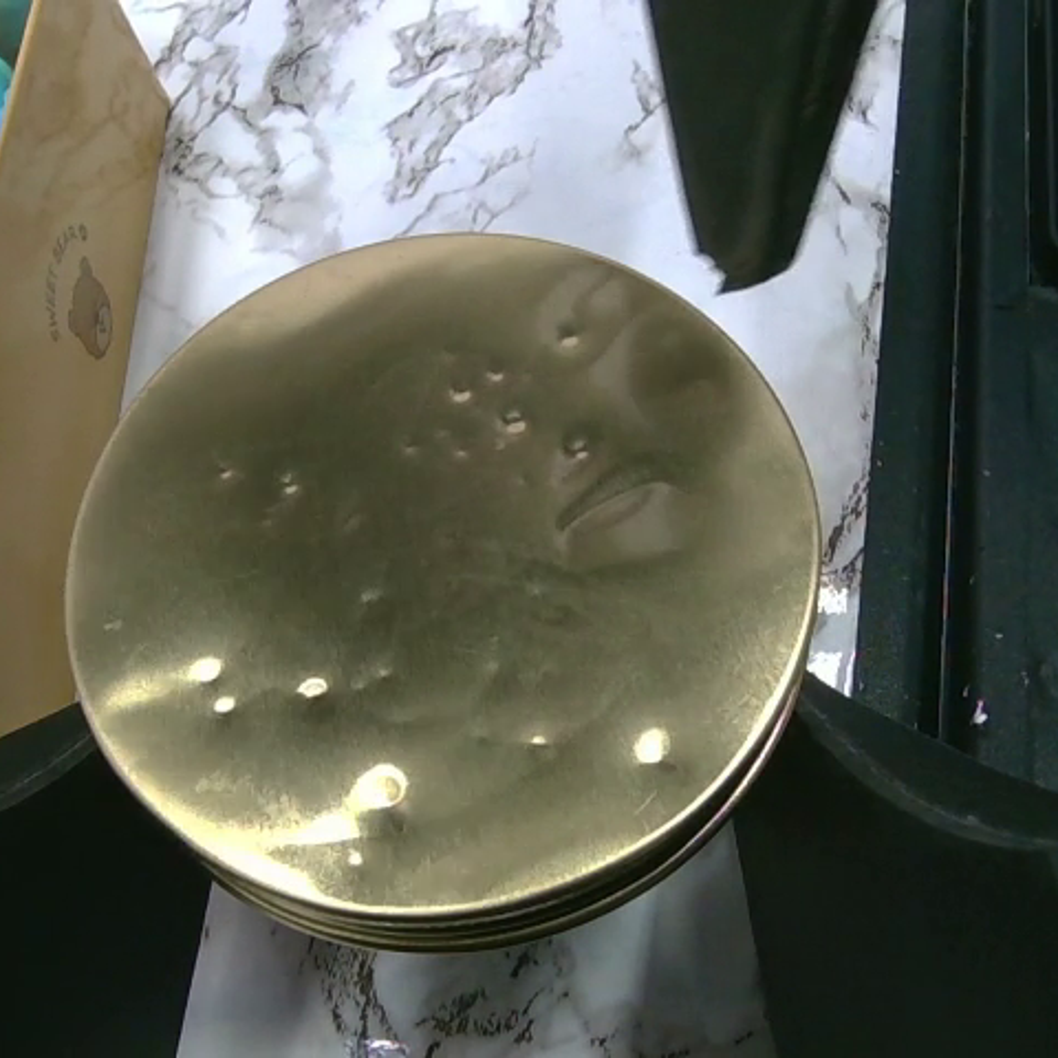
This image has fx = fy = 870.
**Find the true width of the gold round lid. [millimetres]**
78

